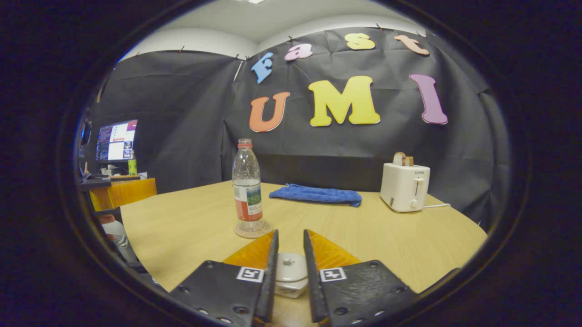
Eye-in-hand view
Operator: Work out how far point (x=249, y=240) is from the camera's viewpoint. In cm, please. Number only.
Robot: 26.1
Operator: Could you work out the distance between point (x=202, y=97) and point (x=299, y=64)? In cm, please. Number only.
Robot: 84.5
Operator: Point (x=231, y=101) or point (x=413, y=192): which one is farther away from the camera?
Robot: point (x=231, y=101)
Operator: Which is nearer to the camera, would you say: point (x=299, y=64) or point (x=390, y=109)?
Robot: point (x=390, y=109)
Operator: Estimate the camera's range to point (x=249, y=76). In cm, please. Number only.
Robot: 101.5
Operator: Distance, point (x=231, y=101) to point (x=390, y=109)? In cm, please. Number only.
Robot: 118.4
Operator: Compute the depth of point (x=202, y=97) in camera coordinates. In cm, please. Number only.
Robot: 91.9
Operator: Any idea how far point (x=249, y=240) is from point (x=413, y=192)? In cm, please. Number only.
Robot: 47.1
